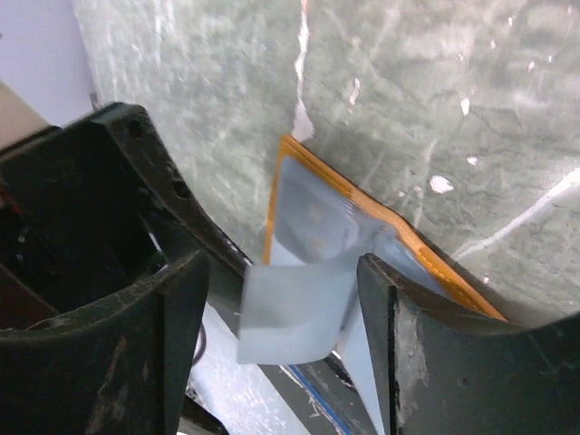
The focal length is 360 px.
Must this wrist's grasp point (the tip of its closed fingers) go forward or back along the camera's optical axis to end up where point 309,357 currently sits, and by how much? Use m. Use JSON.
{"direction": "forward", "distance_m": 0.036}

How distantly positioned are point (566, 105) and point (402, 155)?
2.18 inches

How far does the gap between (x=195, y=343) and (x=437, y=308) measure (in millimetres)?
85

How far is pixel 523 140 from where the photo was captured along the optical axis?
104 millimetres

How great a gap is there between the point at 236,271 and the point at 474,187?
0.103 m

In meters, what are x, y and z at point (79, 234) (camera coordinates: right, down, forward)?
(-0.092, 0.008, 0.149)

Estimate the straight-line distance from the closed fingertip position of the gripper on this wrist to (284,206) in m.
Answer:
0.051

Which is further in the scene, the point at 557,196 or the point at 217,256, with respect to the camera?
the point at 217,256

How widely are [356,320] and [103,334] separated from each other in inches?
5.21

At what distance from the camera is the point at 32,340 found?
51 millimetres

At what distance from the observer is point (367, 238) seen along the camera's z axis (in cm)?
15.5

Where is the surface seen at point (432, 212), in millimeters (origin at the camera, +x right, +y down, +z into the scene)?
(52, -1, 137)

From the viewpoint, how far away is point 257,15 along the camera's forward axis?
0.600 feet

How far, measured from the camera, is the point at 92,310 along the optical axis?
8.7cm

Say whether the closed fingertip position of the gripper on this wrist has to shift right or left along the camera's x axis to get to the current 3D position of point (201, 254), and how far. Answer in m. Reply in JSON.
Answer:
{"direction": "left", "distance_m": 0.035}

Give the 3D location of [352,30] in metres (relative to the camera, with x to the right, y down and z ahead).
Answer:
(0.022, -0.073, 0.139)

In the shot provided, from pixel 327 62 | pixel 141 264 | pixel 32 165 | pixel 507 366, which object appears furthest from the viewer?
pixel 141 264

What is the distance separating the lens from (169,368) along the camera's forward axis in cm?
10.1

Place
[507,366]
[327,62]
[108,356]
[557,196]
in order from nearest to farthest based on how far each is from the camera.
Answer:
[507,366]
[108,356]
[557,196]
[327,62]

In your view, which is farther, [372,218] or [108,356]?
[372,218]

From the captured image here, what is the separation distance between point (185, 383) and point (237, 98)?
0.554 feet

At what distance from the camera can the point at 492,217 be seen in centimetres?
11.9

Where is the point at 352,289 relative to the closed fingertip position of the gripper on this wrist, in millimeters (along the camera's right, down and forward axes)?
(30, 19, 23)

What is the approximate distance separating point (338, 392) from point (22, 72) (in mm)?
601

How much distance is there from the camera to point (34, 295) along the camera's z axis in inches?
4.84

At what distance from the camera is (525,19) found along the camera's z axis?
95 millimetres
